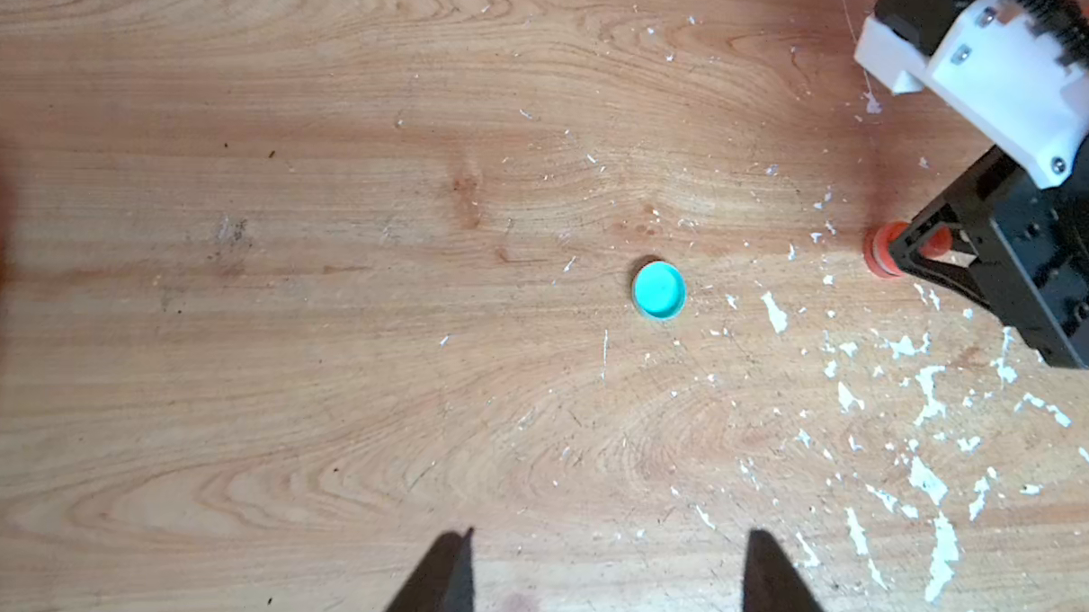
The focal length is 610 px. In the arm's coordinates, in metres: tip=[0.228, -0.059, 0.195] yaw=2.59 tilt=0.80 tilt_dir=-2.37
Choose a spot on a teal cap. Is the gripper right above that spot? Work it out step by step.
Teal cap: at (658, 288)
Where the gripper would land: (500, 469)
Gap right in the image ~ 0.074 m
Gap up in the image ~ 0.077 m
Image right, in the arm's axes = (cos(yaw), sin(yaw)) = (cos(2.59), sin(2.59)) = (-0.852, 0.524)
Image up, in the arm's axes = (-sin(yaw), cos(yaw)) = (-0.524, -0.852)
Move = gap right * image right + gap up * image up = 0.074 * (-0.852, 0.524) + 0.077 * (-0.524, -0.852) = (-0.103, -0.027) m
Goal = tip + move = (0.228, -0.059) + (-0.103, -0.027) = (0.125, -0.086) m
Distance to move = sqrt((-0.103)**2 + (-0.027)**2) = 0.106 m
Lined up (within 0.02 m)? 0.106 >= 0.02, so no
